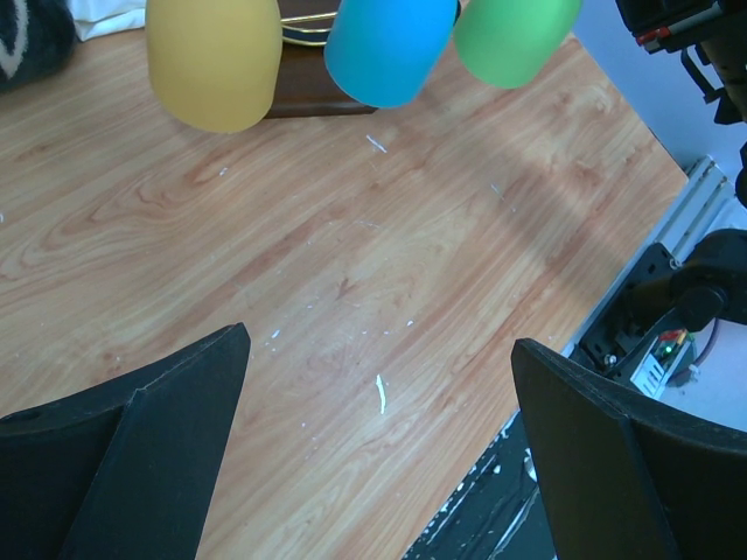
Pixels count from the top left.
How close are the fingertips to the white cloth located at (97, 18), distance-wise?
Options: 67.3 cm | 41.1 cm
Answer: 41.1 cm
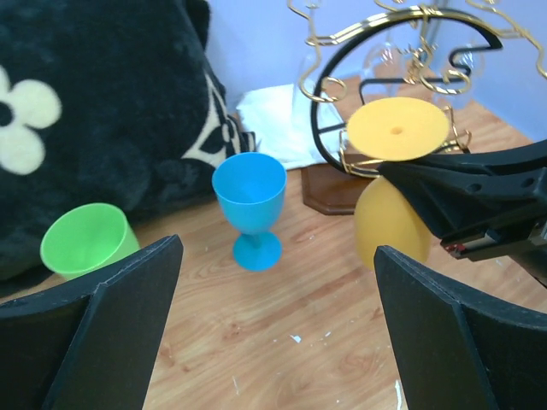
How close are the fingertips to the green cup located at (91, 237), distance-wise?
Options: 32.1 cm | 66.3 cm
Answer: 32.1 cm
